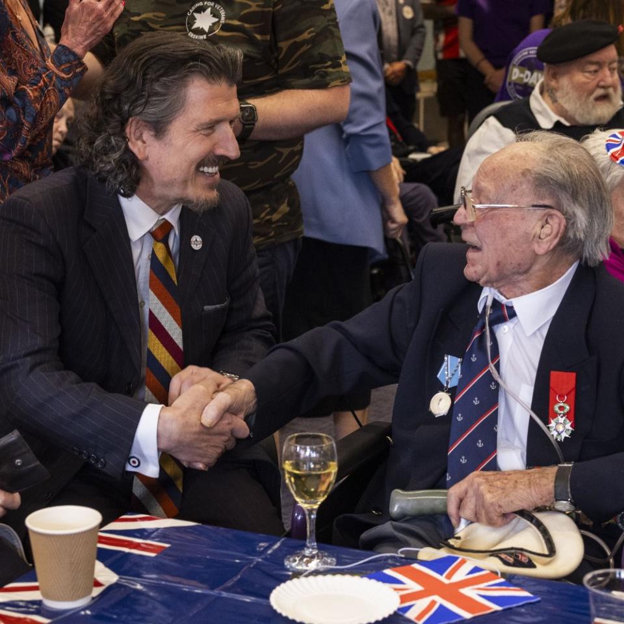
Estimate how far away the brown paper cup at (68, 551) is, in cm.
144.6
